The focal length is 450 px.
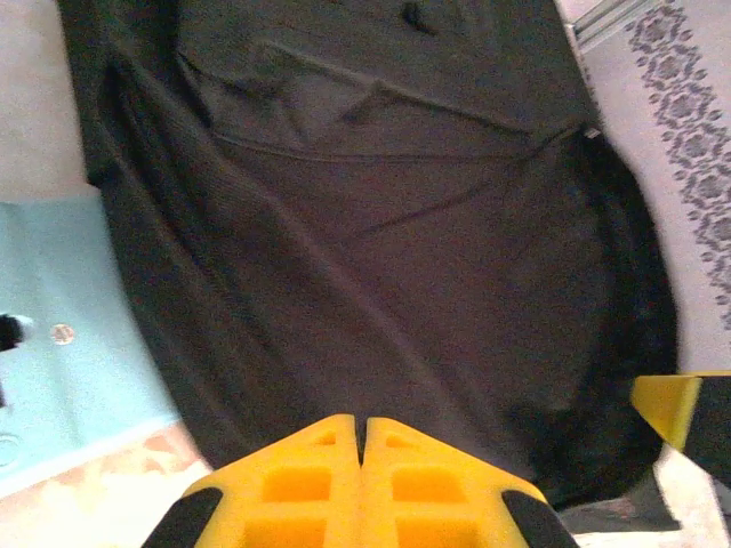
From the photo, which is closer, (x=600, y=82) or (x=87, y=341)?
(x=87, y=341)

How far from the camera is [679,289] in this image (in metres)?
0.630

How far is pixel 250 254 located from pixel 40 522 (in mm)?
145

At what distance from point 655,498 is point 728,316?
0.304 m

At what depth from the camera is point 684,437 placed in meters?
0.202

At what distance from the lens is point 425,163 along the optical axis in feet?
0.943

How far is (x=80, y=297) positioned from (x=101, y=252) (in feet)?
0.079

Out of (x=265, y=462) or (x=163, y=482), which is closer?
(x=265, y=462)

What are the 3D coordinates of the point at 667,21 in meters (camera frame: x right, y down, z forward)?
(0.433, -0.359, 0.621)

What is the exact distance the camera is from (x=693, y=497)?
505 millimetres

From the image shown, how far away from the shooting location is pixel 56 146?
226mm

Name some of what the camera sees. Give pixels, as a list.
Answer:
- black bag (388, 228)

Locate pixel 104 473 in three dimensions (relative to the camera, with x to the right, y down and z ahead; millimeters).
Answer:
(-117, 90, 206)

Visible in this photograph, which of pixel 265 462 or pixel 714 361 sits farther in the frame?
pixel 714 361

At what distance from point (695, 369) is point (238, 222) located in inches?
27.06

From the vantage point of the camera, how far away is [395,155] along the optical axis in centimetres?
27.5

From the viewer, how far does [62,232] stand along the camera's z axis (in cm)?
20.2

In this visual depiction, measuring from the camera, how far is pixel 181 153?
199mm
